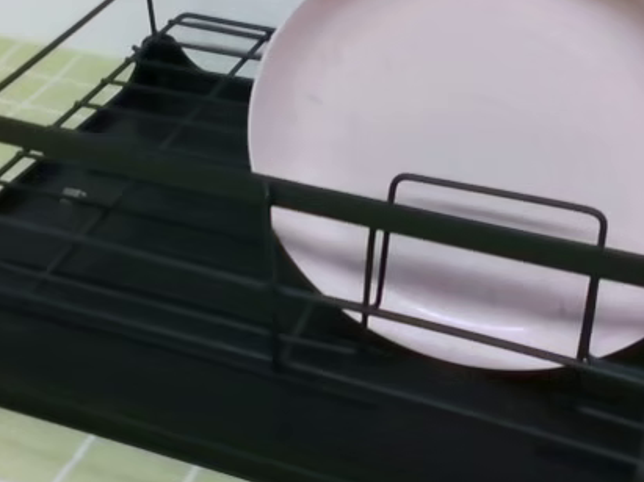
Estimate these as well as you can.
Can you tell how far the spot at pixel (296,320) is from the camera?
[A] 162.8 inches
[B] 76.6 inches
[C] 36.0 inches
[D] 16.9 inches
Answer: D
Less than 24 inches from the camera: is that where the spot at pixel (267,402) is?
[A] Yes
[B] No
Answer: A
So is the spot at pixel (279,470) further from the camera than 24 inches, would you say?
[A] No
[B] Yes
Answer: A
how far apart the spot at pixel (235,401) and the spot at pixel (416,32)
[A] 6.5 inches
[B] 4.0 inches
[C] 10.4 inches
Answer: A
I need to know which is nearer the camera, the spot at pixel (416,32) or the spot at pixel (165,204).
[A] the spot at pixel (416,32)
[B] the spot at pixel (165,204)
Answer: A
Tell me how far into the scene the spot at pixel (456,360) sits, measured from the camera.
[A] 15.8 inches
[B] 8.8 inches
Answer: A
